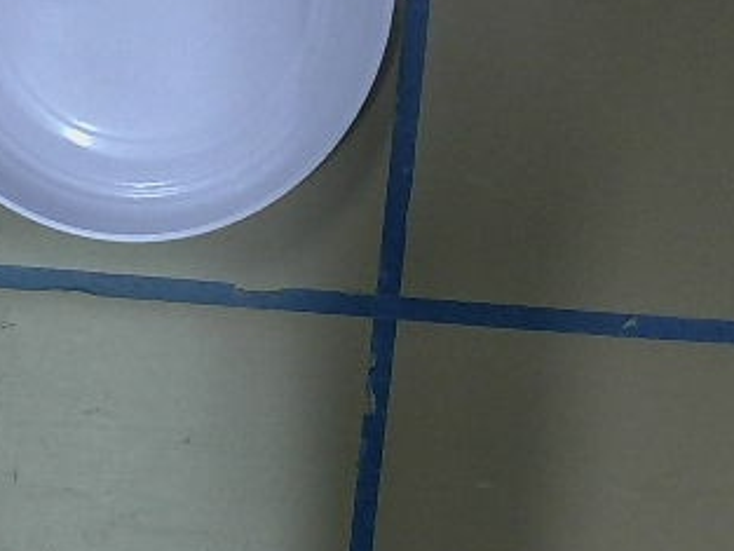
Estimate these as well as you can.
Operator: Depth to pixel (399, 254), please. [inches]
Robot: 18.2 inches
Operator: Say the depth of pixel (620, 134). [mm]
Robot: 465 millimetres
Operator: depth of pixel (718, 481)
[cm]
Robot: 48.5 centimetres
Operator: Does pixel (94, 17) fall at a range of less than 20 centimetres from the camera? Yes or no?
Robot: no
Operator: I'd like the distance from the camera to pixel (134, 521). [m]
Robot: 0.465 metres
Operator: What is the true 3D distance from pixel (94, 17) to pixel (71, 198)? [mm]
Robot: 73 millimetres
